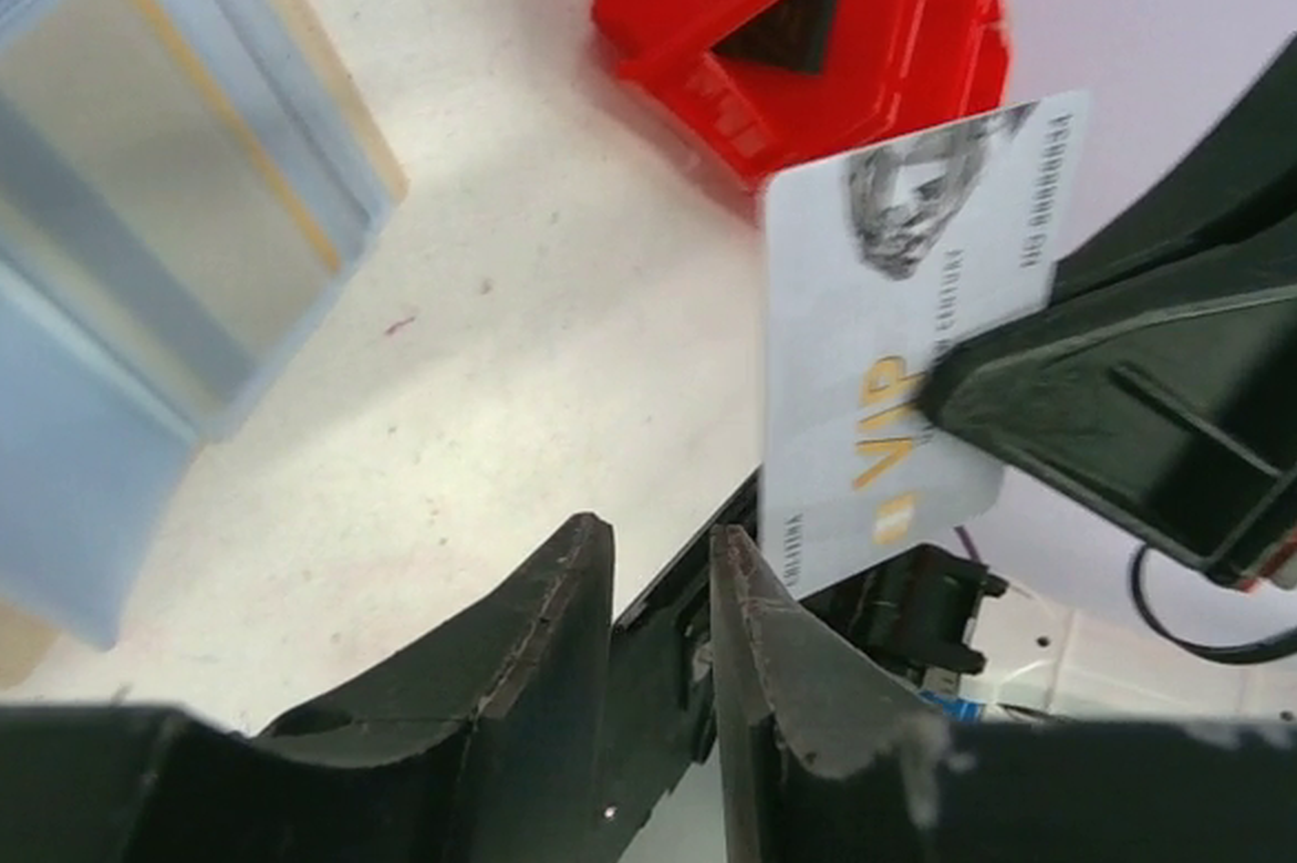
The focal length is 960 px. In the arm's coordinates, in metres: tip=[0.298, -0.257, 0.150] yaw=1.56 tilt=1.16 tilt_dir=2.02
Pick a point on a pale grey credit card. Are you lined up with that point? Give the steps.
Pale grey credit card: at (912, 222)
Where the gripper would land if it went straight down: (117, 387)
Gap right in the image ~ 0.022 m
Gap up in the image ~ 0.048 m
Image right, in the arm's axes = (cos(yaw), sin(yaw)) = (cos(1.56), sin(1.56)) = (0.011, 1.000)
Image up, in the arm's axes = (-sin(yaw), cos(yaw)) = (-1.000, 0.011)
Move = gap right * image right + gap up * image up = 0.022 * (0.011, 1.000) + 0.048 * (-1.000, 0.011) = (-0.048, 0.023) m
Goal = tip + move = (0.298, -0.257) + (-0.048, 0.023) = (0.250, -0.234) m
Distance to move = sqrt((-0.048)**2 + 0.023**2) = 0.053 m
Lined up (within 0.02 m)? 0.053 >= 0.02, so no
